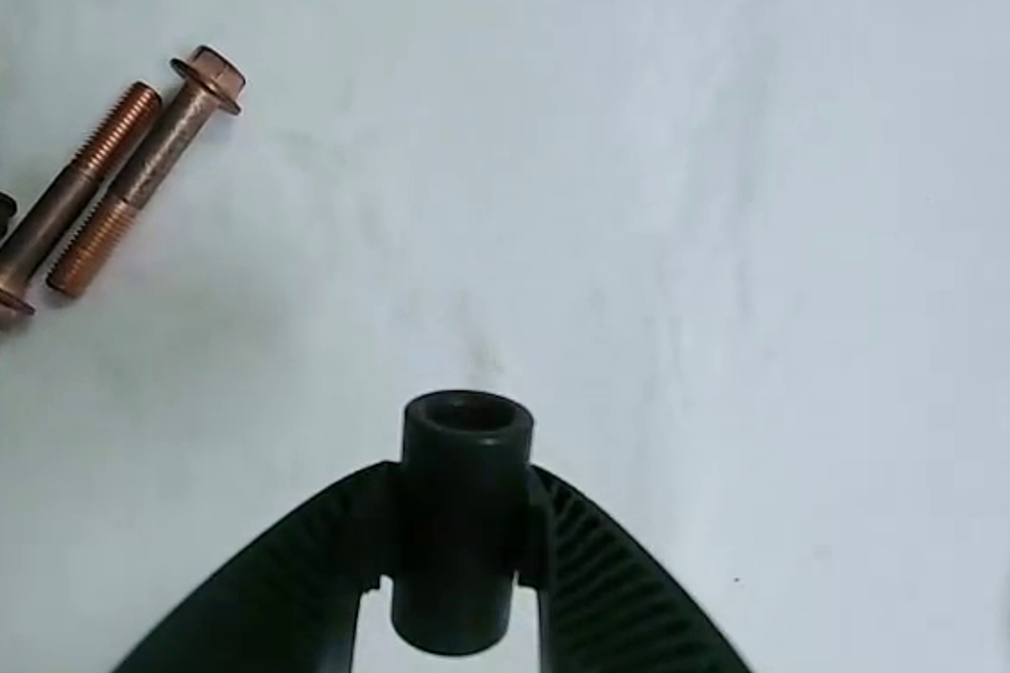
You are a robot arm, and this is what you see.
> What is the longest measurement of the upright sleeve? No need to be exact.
4 cm
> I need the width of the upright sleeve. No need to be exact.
2 cm
